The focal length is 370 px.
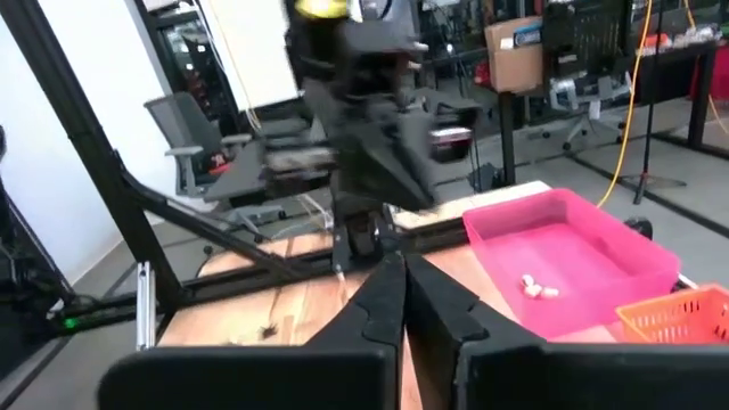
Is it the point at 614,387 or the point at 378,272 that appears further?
the point at 378,272

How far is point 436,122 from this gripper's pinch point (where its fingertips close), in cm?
22.9

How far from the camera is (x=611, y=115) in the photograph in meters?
3.303

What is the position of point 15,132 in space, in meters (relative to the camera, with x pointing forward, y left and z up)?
(2.256, 2.197, 0.443)

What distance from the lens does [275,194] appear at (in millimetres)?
289

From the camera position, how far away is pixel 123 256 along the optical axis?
2954 millimetres

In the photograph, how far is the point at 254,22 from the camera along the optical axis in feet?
8.954

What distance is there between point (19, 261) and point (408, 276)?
0.827m

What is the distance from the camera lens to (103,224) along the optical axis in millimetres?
2821

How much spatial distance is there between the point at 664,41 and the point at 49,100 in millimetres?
2940

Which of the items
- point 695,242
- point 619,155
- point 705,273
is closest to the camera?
point 705,273

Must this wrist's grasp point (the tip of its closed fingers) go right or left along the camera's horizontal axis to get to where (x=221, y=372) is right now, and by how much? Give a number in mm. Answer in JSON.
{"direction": "left", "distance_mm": 25}

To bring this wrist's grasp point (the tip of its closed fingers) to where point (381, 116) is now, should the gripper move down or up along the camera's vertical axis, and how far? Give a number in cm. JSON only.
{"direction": "up", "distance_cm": 8.7}

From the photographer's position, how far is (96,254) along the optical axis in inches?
108.07

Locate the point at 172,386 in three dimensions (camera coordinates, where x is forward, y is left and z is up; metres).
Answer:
(0.035, 0.019, -0.017)

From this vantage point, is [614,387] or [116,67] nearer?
[614,387]

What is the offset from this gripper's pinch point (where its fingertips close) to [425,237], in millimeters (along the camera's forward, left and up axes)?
(581, -90, -43)

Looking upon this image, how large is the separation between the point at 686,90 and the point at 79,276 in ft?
17.132

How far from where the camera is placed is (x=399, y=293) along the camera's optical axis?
0.077 metres

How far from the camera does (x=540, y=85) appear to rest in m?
2.140

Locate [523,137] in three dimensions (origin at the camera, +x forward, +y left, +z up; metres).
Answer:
(3.610, -1.488, 0.660)

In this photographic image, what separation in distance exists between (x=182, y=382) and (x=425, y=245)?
2.112 feet

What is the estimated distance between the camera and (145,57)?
10.181ft

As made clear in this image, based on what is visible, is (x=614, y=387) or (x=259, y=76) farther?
(x=259, y=76)

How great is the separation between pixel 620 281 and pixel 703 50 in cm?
263.5

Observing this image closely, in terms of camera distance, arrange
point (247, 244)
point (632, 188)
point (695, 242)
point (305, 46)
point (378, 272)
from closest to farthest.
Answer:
point (378, 272), point (305, 46), point (247, 244), point (695, 242), point (632, 188)

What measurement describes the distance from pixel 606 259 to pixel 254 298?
56.8cm
